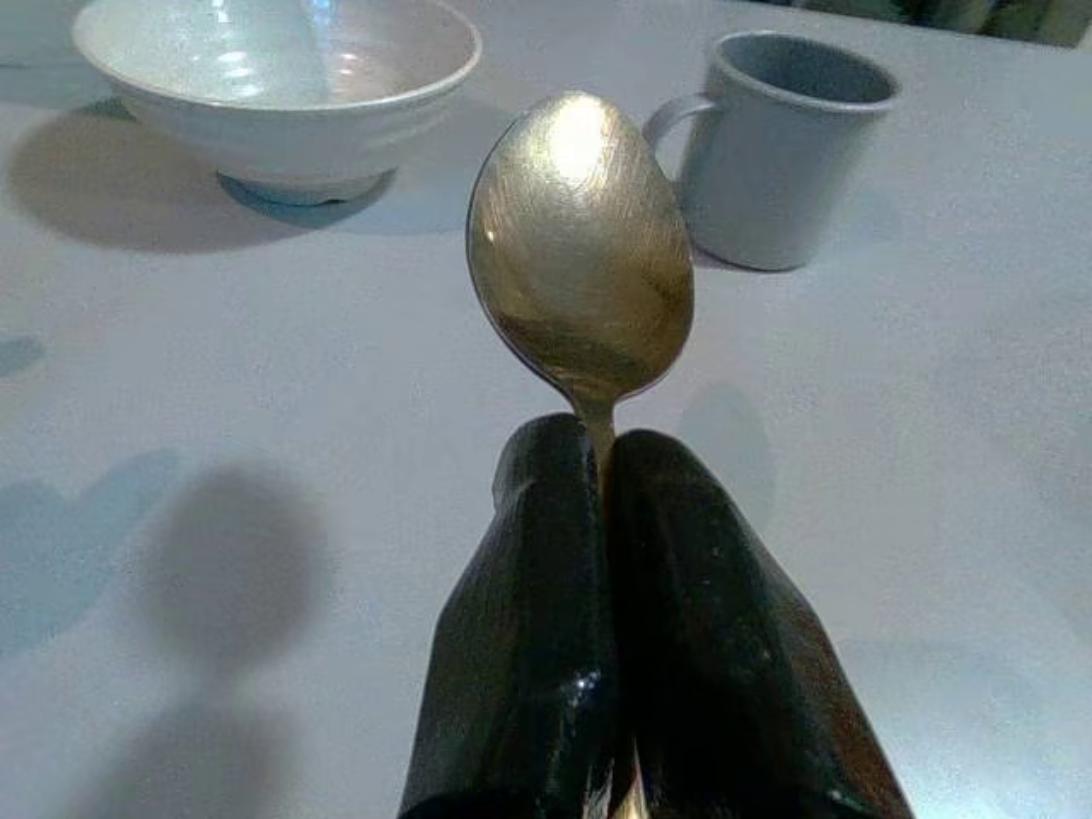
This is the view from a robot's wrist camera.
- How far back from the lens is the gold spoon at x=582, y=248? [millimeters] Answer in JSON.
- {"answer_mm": 116}
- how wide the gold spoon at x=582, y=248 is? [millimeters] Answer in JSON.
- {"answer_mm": 48}
